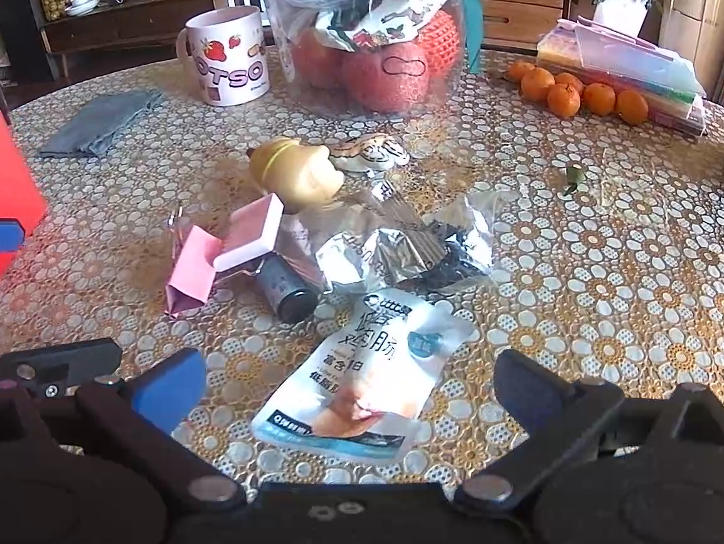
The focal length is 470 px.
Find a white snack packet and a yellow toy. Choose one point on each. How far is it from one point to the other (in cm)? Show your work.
White snack packet: at (353, 403), depth ~ 19.7 cm
Yellow toy: at (287, 168), depth ~ 29.3 cm
Offset in the image plane ~ 12.5 cm
Depth offset = 29.3 - 19.7 = 9.6 cm
Straight-line distance = sqrt(offset in the image plane**2 + depth offset**2) = sqrt(12.5**2 + 9.6**2) = 15.8 cm
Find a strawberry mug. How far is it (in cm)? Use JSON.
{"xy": [221, 46], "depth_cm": 42.0}
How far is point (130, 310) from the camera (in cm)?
26.6
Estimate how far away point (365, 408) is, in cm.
19.5
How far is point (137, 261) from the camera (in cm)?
30.0
